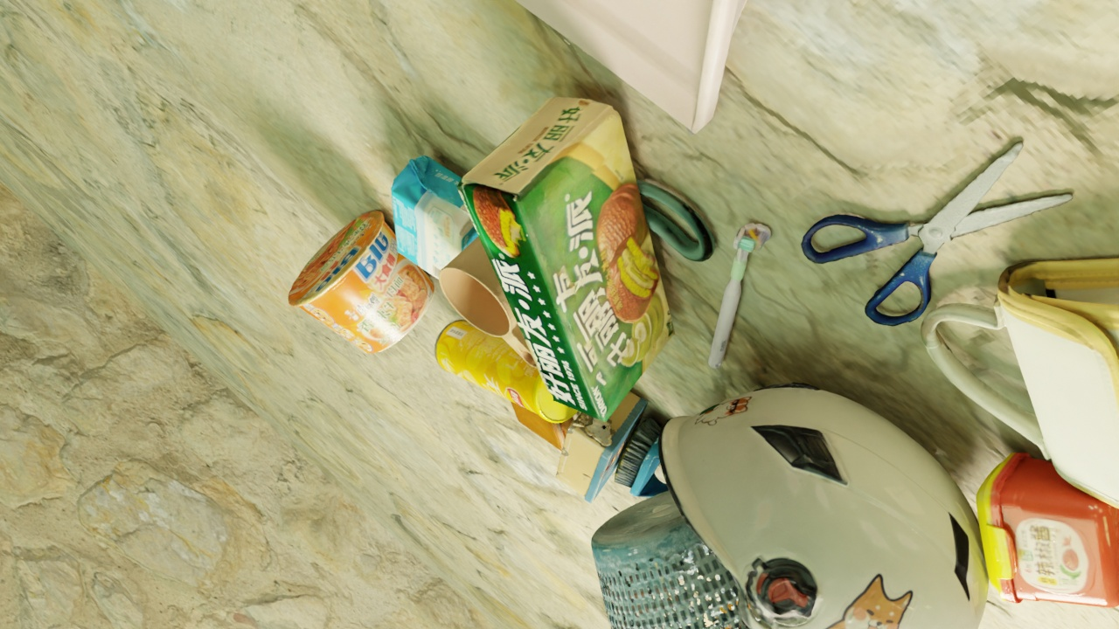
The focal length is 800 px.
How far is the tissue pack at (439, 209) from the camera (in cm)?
80.8
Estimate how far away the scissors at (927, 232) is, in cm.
49.9
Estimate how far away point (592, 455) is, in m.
0.895
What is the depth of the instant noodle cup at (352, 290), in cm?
95.7
